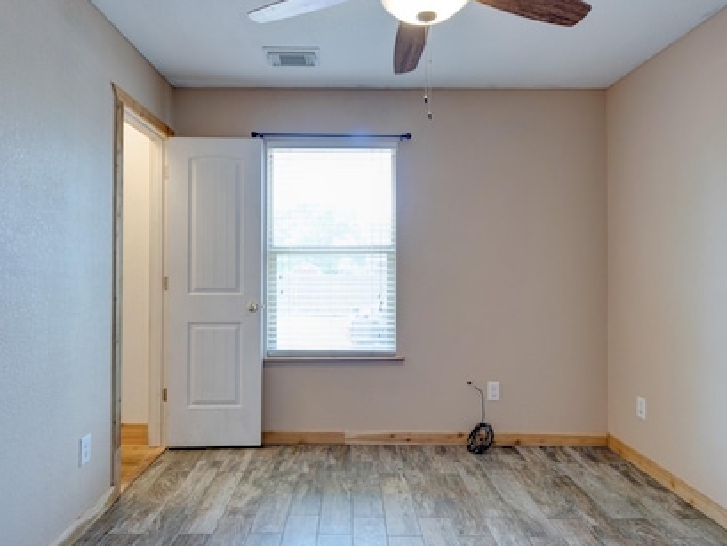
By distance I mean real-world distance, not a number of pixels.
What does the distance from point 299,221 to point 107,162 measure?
132 centimetres

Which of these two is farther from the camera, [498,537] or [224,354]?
[224,354]

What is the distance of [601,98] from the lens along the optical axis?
3.45 m

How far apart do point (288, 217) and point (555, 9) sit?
2.15m

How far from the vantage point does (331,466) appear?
303cm

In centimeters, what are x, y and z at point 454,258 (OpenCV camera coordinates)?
(64, -11, 344)

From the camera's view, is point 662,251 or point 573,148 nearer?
point 662,251

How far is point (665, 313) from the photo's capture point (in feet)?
9.48

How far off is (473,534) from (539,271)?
6.04 ft

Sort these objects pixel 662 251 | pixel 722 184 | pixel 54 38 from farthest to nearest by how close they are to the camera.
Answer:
pixel 662 251 > pixel 722 184 > pixel 54 38

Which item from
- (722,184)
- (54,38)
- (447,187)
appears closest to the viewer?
(54,38)

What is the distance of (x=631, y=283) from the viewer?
3205 mm

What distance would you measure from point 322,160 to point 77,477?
234 cm

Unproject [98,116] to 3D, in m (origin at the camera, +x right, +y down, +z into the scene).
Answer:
(-1.33, -0.79, 2.33)

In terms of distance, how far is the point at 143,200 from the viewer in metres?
3.45

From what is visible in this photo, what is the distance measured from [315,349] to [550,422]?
5.66 ft

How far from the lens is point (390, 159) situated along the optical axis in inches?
134

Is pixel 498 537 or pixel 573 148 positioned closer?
pixel 498 537

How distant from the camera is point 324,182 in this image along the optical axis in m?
3.40

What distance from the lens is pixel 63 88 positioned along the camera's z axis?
2.03 meters

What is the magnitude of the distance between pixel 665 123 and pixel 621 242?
0.82 m

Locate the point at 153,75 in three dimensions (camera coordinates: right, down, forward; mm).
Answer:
(-1352, -1274, 2997)

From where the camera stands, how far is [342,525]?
235 centimetres
